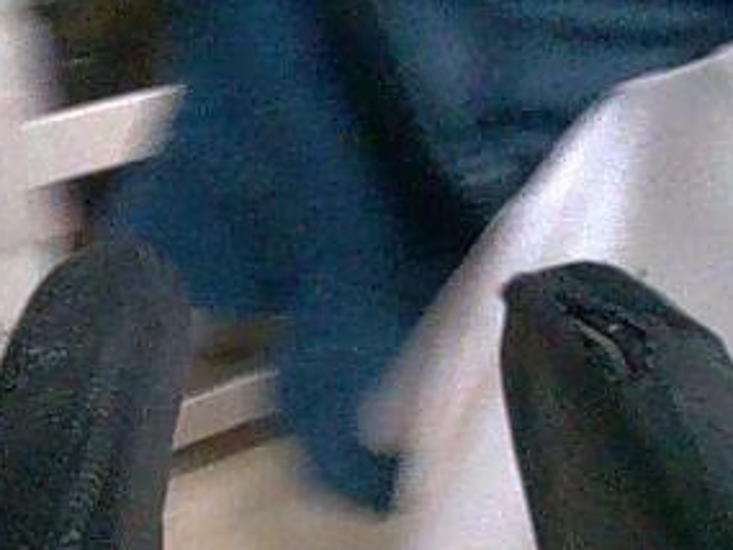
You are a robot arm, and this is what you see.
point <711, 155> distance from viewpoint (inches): 14.0
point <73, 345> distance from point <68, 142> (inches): 32.6
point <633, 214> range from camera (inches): 14.9
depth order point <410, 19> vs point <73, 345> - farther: point <410, 19>
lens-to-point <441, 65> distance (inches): 16.9
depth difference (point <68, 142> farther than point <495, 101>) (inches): 15.6
